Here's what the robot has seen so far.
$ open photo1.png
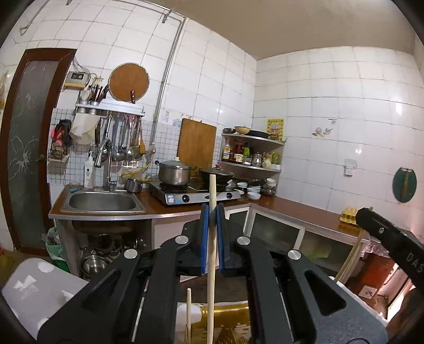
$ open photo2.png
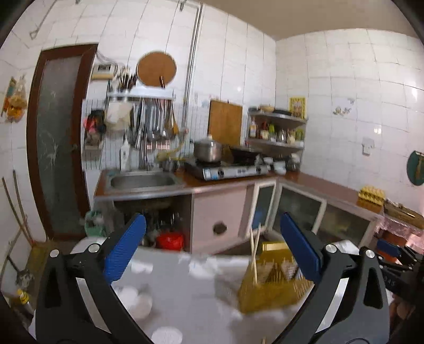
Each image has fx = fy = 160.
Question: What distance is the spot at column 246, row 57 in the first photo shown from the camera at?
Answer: About 6.5 ft.

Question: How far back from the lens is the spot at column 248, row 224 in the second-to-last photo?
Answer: About 4.8 ft from the camera.

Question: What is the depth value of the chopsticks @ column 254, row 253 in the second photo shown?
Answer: Its depth is about 1.0 ft.

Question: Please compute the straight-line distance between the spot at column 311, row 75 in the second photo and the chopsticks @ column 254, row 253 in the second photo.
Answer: It comes to 7.2 ft.

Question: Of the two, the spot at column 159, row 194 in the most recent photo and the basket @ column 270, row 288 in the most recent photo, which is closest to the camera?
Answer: The nearer one is the basket @ column 270, row 288 in the most recent photo.

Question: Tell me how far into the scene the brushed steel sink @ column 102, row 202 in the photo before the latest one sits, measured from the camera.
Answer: Close to 2.8 ft.

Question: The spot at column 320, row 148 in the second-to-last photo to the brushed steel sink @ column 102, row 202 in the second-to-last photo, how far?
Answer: ~6.6 ft

